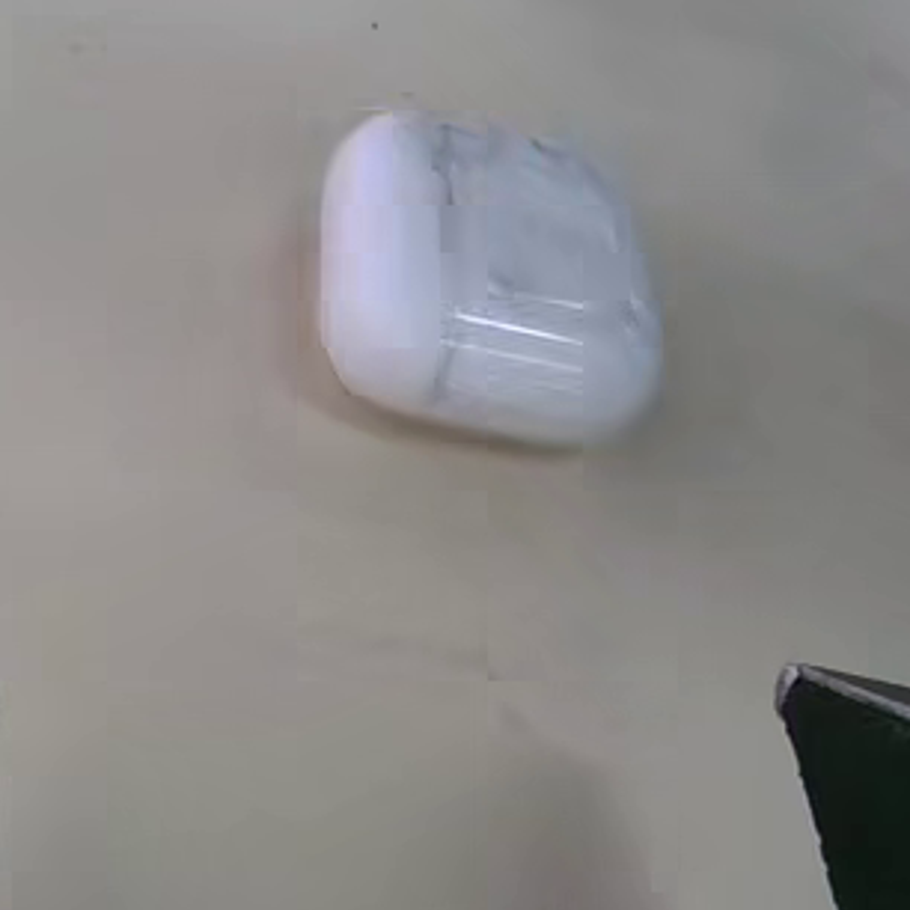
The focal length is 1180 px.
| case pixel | x=489, y=284 |
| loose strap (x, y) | not found |
